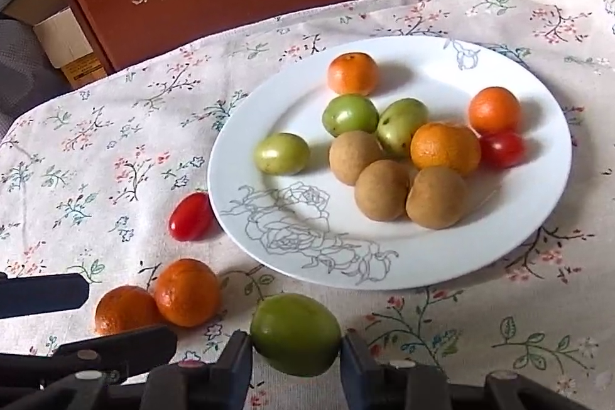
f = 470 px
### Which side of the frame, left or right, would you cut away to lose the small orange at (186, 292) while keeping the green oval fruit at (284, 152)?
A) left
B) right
A) left

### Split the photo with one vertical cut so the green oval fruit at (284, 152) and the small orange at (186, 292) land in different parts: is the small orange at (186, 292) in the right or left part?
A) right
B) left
B) left

